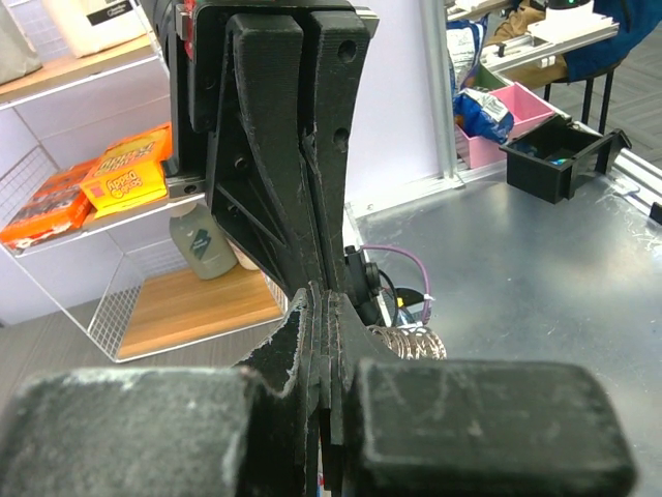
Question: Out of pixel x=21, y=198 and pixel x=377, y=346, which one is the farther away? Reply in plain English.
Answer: That would be pixel x=21, y=198.

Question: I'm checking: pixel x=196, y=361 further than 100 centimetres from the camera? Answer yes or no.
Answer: no

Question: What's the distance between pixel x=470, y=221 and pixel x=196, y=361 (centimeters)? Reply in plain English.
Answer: Straight line: 50.0 centimetres.

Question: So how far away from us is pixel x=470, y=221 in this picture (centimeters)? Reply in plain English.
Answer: The depth is 69.2 centimetres.

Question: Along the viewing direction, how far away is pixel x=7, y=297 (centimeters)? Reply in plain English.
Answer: About 81.0 centimetres from the camera.

